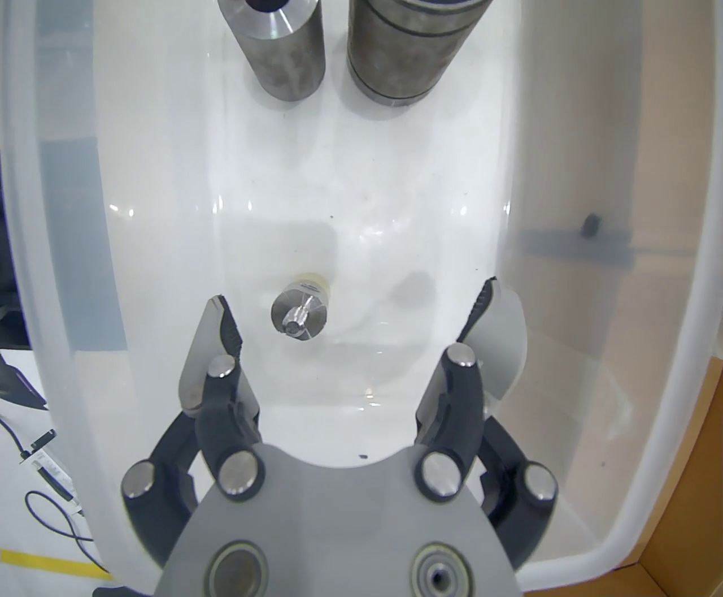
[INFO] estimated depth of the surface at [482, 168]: 6.0 inches
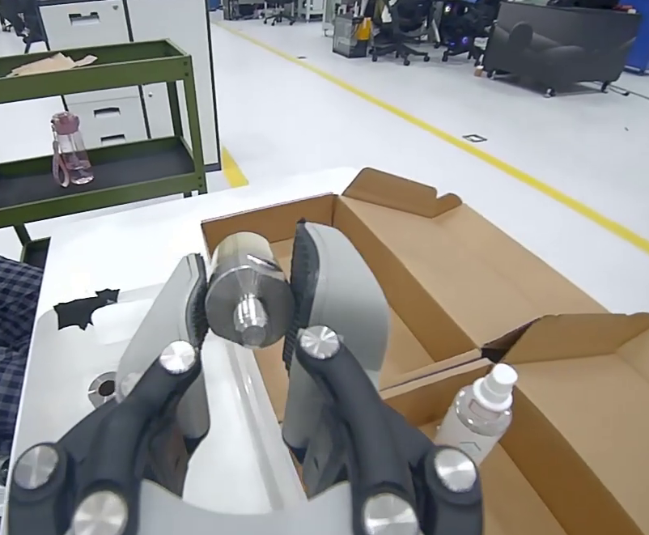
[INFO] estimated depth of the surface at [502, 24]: 139.5 inches
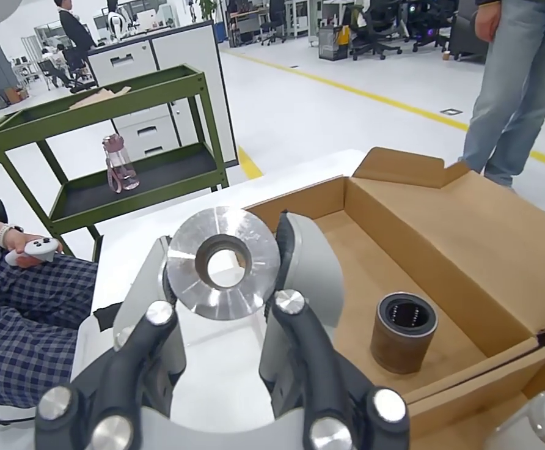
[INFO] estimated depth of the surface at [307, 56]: 179.4 inches
